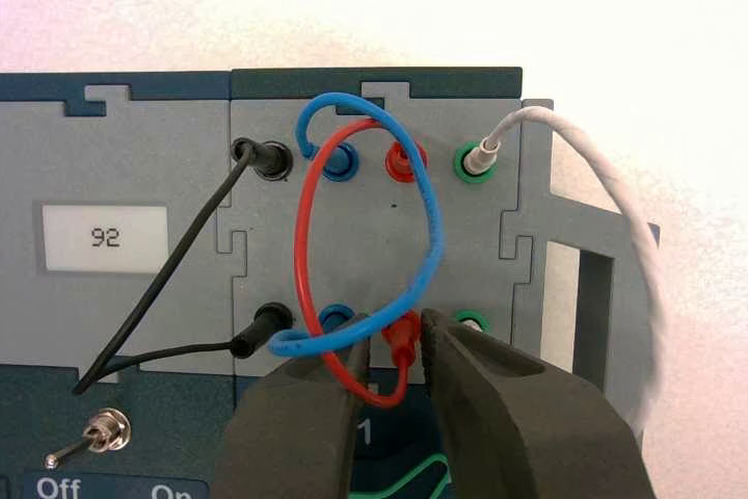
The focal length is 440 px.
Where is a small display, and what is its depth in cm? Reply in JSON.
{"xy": [99, 238], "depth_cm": 16.2}
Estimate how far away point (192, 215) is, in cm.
15.9
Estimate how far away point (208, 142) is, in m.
0.16
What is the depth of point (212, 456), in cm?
16.7
